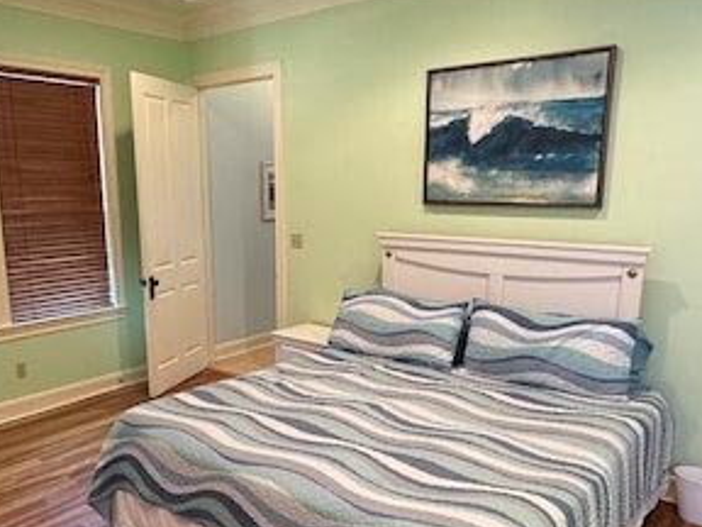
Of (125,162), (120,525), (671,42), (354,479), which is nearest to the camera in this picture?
(354,479)

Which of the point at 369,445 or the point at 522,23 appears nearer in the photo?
the point at 369,445

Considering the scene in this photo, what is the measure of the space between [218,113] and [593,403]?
3.80 metres

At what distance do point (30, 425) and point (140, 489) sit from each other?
1.88m

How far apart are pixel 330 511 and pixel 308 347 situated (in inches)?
76.4

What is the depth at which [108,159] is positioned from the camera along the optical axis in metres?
4.33

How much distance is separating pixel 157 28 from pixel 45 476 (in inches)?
126

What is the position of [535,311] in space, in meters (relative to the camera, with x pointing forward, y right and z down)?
(3.30, 0.92, 0.26)

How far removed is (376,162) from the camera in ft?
13.0

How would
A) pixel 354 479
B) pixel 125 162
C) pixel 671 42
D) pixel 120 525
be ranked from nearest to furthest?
pixel 354 479, pixel 120 525, pixel 671 42, pixel 125 162

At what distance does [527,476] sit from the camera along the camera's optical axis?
1.99 meters

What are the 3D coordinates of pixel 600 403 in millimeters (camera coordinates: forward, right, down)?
(2700, 1034, 605)

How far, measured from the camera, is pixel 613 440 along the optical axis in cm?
232

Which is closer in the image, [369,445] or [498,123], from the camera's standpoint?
[369,445]

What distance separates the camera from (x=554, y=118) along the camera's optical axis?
3.29 metres

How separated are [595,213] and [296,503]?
2.15 m

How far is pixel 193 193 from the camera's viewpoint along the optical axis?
4642 millimetres

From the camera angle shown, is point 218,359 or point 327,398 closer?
point 327,398

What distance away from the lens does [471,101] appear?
3.53 meters

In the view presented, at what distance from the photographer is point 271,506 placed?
75.8 inches

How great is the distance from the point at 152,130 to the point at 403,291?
6.66 ft

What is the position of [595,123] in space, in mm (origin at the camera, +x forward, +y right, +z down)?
(3179, 1144, -648)

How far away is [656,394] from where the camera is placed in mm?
2975
